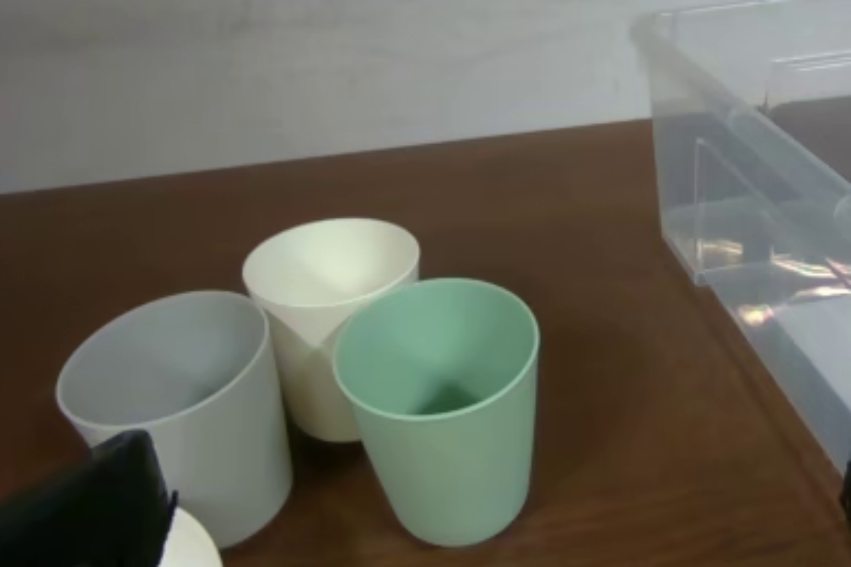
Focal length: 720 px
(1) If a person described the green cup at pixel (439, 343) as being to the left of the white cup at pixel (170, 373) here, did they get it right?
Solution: no
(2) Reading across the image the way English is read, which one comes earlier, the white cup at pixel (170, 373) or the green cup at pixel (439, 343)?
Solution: the white cup
